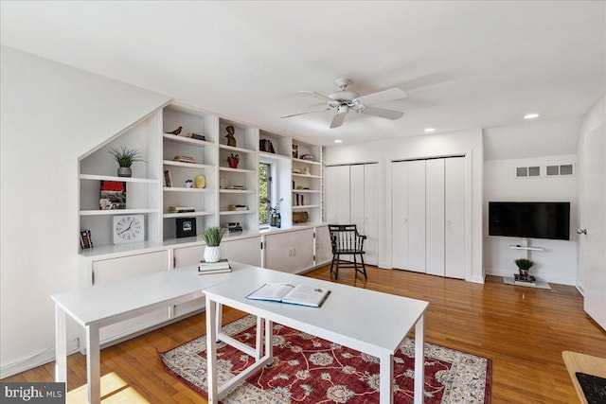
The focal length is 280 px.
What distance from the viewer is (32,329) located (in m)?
2.17

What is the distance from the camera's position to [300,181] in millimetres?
5543

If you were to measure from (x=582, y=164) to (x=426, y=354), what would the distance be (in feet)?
10.5

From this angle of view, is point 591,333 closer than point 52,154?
No

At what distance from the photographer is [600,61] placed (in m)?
2.19

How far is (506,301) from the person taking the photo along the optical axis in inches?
139

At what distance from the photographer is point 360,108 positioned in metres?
2.64

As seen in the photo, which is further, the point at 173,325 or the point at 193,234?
the point at 193,234

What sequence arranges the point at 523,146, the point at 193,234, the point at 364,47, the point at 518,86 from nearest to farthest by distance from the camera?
the point at 364,47, the point at 518,86, the point at 193,234, the point at 523,146

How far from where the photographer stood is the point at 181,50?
206cm

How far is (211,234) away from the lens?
7.18 ft

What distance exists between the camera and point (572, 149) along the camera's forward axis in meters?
4.05

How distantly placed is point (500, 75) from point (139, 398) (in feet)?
12.1

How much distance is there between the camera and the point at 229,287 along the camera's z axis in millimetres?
1816

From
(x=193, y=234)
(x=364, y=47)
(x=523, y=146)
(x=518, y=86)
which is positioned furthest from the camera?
(x=523, y=146)

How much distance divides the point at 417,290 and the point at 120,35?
4162mm

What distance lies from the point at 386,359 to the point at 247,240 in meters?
2.82

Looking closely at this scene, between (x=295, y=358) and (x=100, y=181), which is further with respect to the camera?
(x=100, y=181)

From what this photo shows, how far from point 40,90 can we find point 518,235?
5857 millimetres

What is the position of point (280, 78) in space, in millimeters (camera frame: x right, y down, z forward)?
(-197, -1097, 2502)

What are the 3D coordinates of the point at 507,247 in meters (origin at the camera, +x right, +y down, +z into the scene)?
(3.33, 0.74, 4.60)

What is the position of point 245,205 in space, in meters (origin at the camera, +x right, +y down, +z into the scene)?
(-0.87, 0.06, 4.30)

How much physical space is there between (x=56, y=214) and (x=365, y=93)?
294cm
